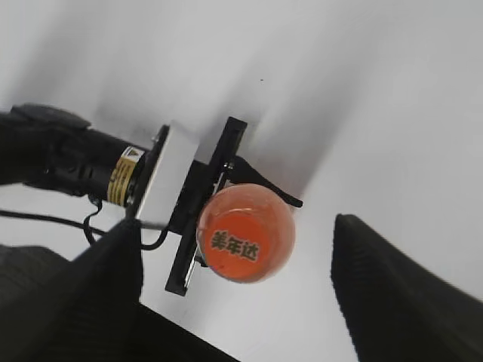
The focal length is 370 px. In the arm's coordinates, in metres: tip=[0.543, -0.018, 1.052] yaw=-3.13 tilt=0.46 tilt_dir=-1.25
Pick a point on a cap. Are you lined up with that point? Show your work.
Cap: at (239, 244)
Spot straight below the gripper: (252, 224)
Offset right in the picture ≈ -0.005 m
Offset up in the picture ≈ -0.009 m
Picture right, in the arm's axes = (cos(yaw), sin(yaw)) = (cos(-3.13), sin(-3.13)) = (-1.000, -0.012)
Picture up, in the arm's axes = (-sin(yaw), cos(yaw)) = (0.012, -1.000)
Move = offset right · picture right + offset up · picture up = -0.005 · (-1.000, -0.012) + (-0.009) · (0.012, -1.000) = (0.005, 0.009) m
New position = tip + move = (0.543, -0.018) + (0.005, 0.009) = (0.548, -0.009) m
Length of the move = √(0.005² + 0.009²) = 0.010 m
Lined up (within 0.02 m)? 0.010 < 0.02, so yes
